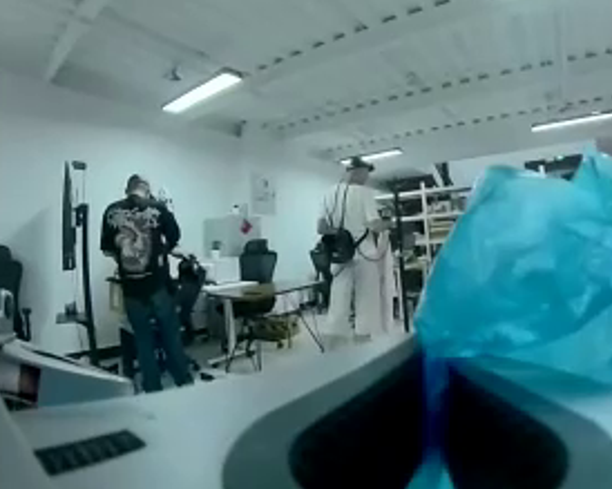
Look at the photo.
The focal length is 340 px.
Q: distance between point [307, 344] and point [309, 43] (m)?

3.118 m.

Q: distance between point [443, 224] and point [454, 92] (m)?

2.180 m.

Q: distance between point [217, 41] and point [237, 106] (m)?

1.516 m.

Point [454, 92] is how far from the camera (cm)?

328.9 cm.

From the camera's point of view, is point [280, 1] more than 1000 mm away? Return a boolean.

True

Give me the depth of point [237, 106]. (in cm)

425.6 cm.

